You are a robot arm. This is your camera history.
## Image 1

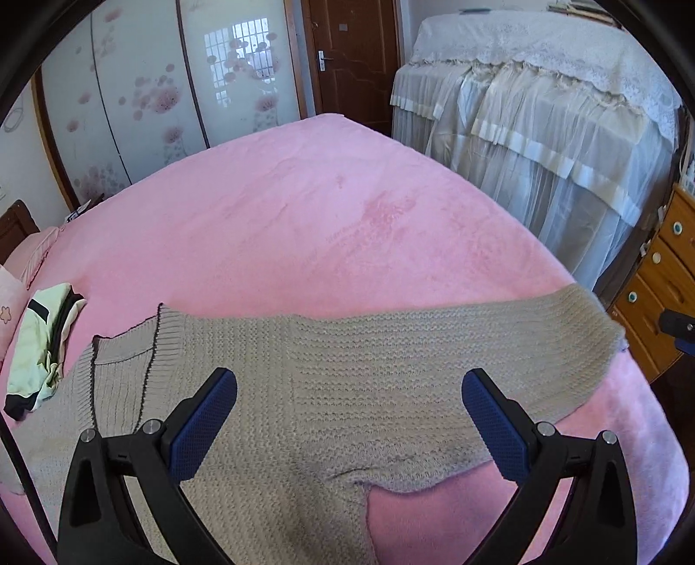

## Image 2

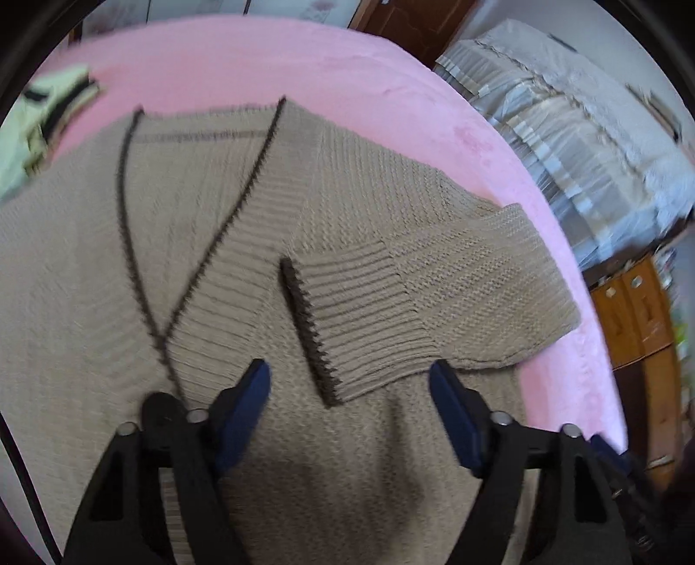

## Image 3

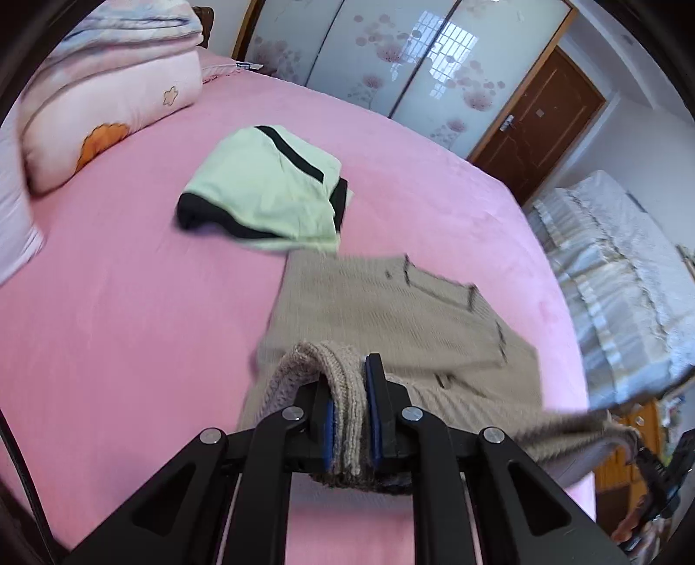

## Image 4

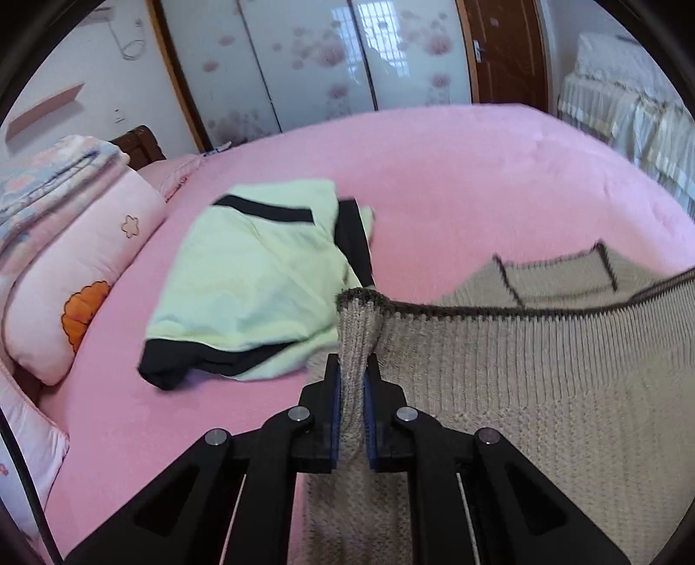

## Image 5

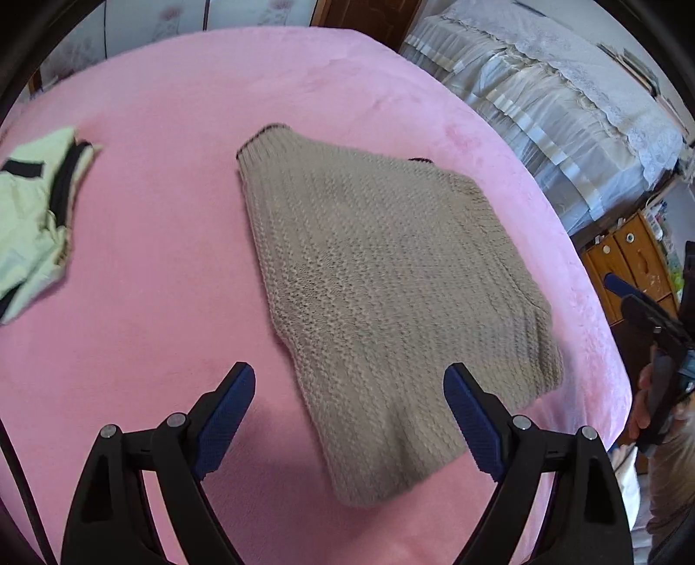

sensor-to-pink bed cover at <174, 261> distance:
23.3 centimetres.
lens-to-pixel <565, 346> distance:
27.8 centimetres.
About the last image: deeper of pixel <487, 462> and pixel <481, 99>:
Pixel <481, 99>.
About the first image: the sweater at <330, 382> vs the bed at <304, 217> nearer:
The sweater.
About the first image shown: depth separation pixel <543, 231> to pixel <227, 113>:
63.8 centimetres.
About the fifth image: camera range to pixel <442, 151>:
39.6 centimetres.
